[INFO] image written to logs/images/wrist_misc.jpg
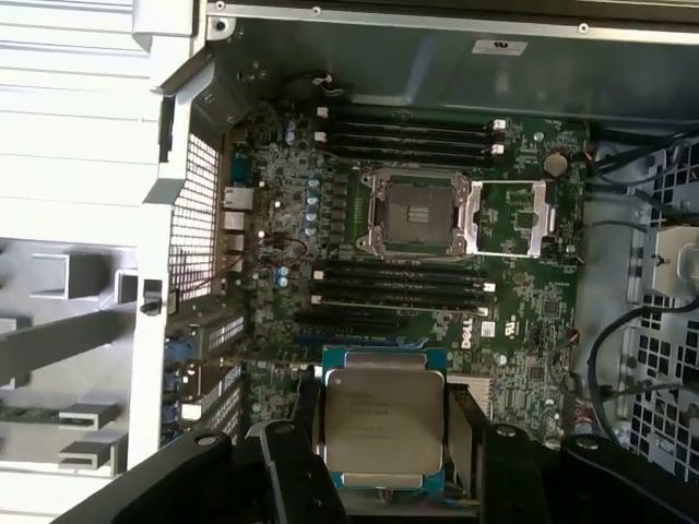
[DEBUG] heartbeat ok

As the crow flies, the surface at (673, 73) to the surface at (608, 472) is 28 cm.
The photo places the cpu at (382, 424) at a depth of 16 cm.
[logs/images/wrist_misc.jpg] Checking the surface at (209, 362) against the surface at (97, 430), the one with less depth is the surface at (209, 362).
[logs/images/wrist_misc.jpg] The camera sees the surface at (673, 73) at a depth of 26 cm.
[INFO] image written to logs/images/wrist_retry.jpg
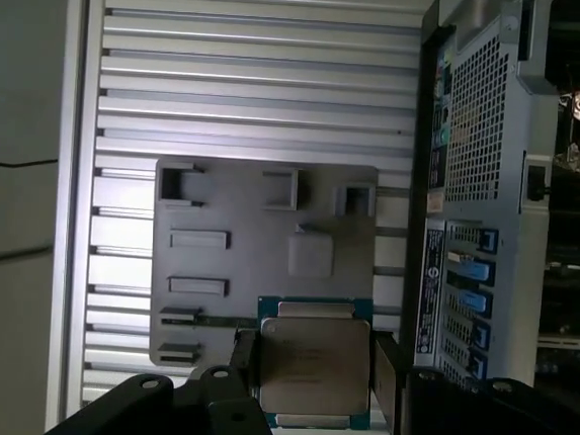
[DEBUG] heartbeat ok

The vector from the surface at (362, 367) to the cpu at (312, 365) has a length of 2 cm.
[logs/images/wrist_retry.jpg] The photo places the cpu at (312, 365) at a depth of 16 cm.
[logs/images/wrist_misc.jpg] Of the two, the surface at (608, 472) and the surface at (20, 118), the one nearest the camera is the surface at (608, 472).
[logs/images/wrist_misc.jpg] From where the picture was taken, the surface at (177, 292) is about 25 cm away.
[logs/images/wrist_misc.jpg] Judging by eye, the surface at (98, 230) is 40 cm from the camera.
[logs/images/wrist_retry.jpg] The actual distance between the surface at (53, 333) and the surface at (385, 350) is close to 38 cm.
